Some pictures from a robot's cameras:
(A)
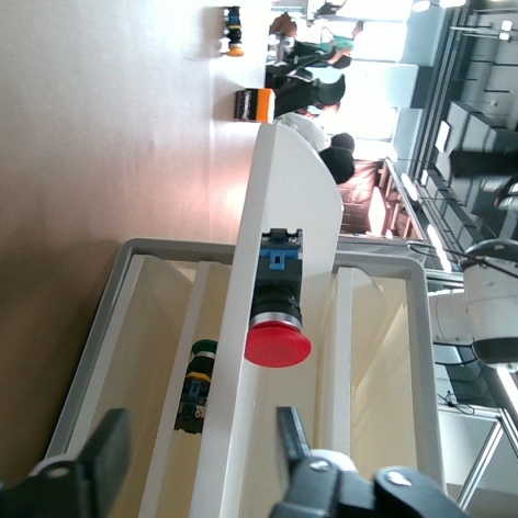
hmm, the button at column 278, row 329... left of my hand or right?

right

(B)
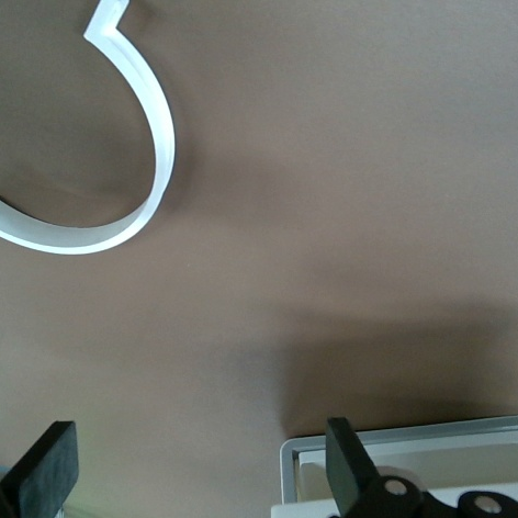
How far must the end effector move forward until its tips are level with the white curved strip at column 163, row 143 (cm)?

10.7

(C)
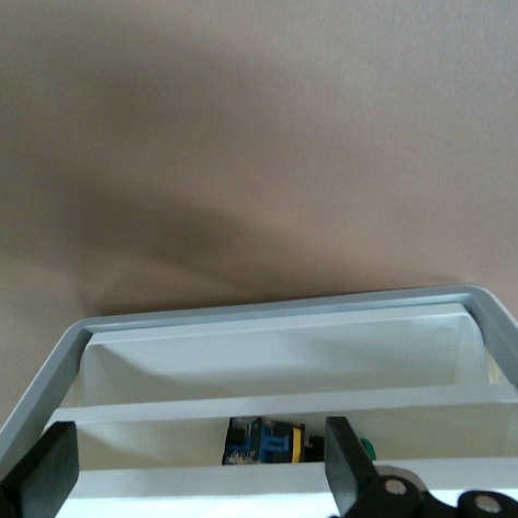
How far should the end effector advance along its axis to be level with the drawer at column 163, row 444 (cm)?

7.5

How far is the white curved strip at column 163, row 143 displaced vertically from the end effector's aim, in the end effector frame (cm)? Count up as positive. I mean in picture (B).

13.0

